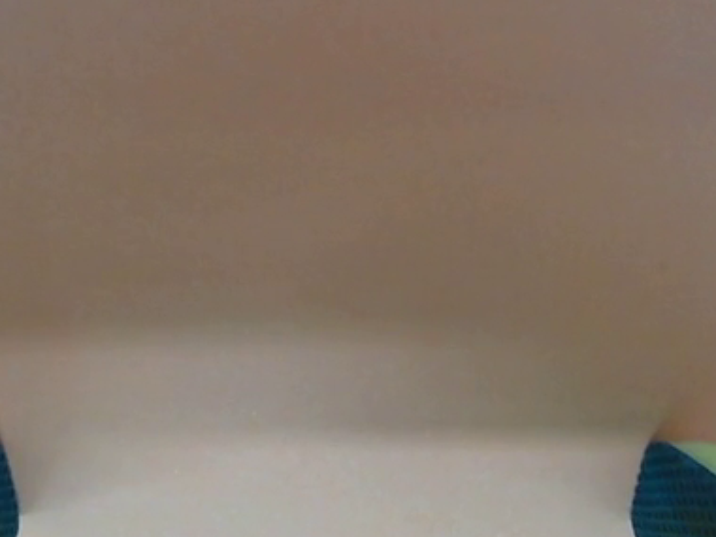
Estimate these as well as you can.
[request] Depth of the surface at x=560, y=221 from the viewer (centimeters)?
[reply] I'd say 8 cm.
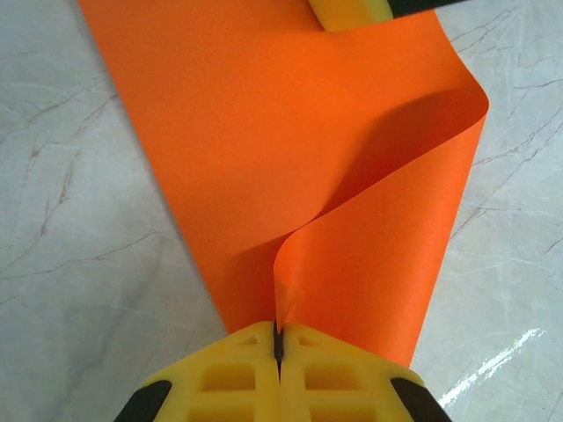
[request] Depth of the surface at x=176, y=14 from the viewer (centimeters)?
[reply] I'd say 9 cm.
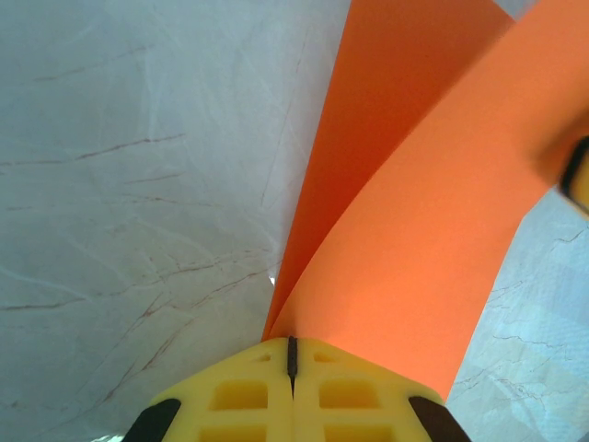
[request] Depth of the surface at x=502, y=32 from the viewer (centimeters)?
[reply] I'd say 10 cm.
